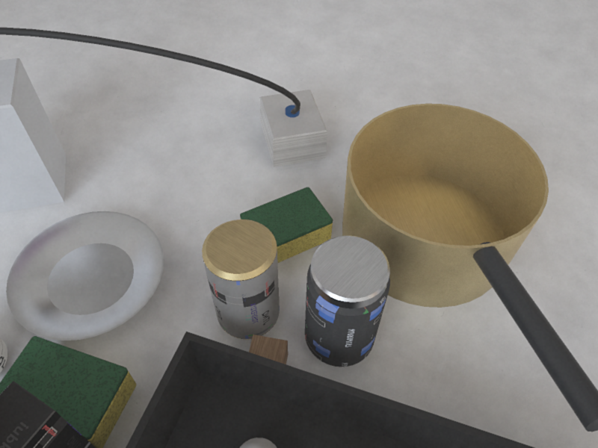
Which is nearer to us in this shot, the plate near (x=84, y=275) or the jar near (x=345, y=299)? the jar
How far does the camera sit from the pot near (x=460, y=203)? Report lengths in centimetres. approx. 64.6 cm
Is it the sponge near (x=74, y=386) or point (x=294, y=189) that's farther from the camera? point (x=294, y=189)
